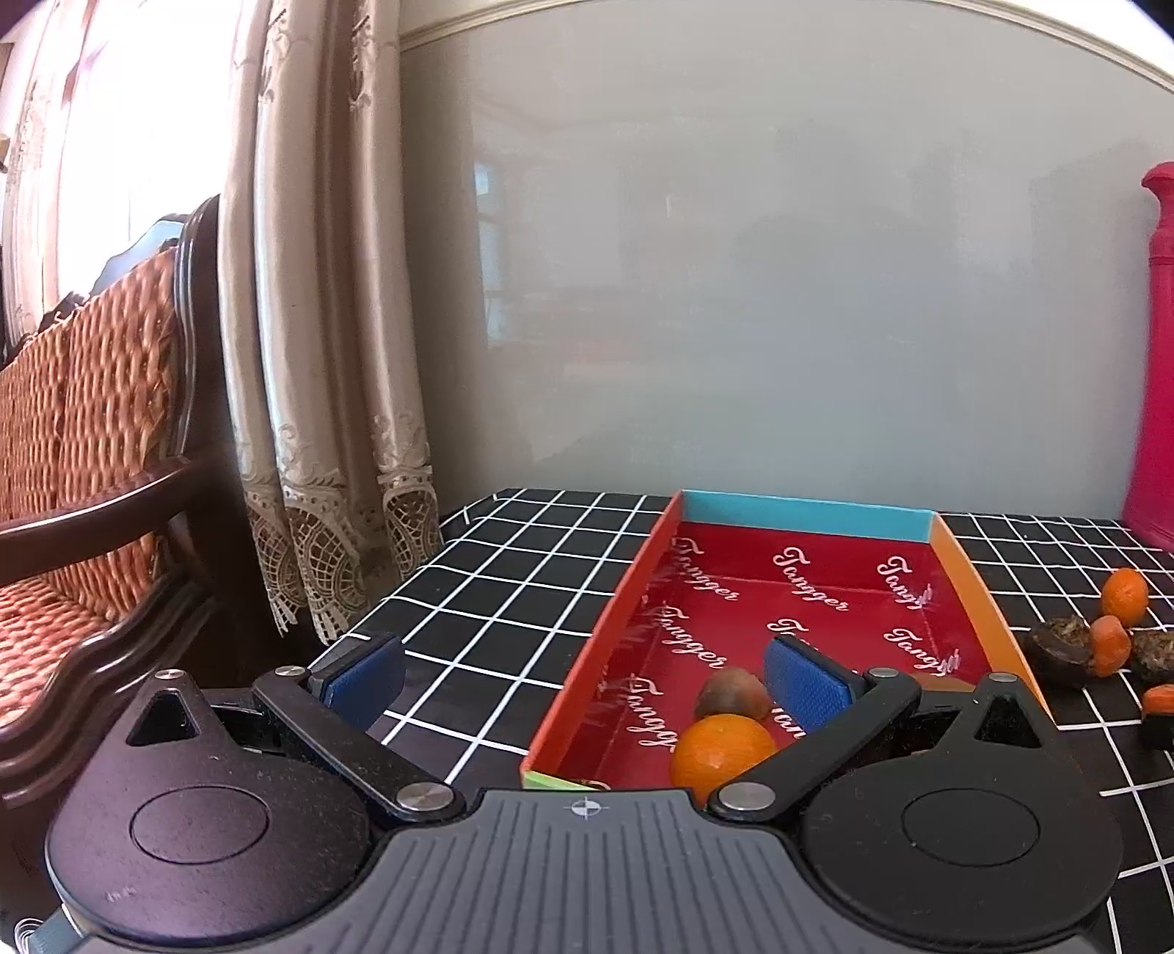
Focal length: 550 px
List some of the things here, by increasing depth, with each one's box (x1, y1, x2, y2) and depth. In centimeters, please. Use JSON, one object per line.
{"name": "orange fruit", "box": [670, 713, 778, 805], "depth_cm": 17.0}
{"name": "brown round fruit", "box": [693, 667, 773, 721], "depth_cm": 20.5}
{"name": "red box", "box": [522, 491, 1046, 789], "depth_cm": 35.7}
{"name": "beige lace curtain", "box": [219, 0, 440, 642], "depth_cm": 49.3}

